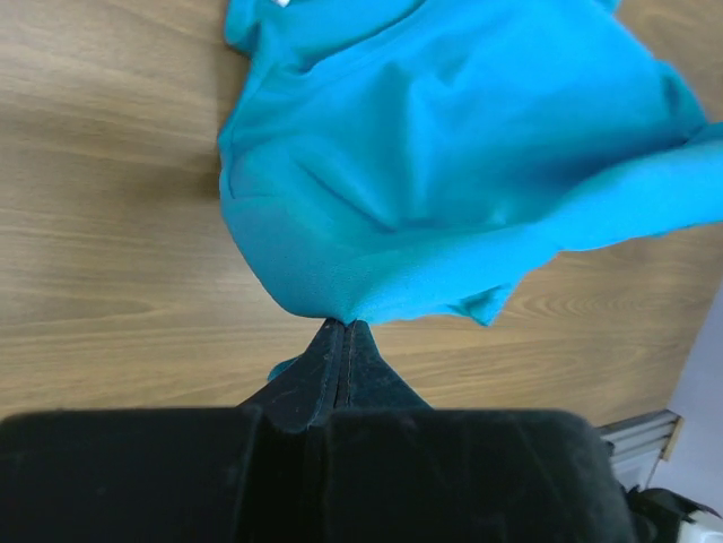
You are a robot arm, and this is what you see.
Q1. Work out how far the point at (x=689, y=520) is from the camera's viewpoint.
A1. ~0.484 metres.

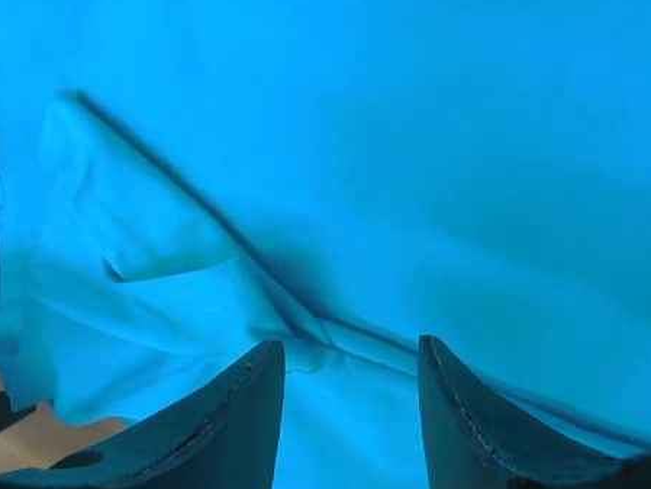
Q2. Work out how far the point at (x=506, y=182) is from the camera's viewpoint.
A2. ~0.177 metres.

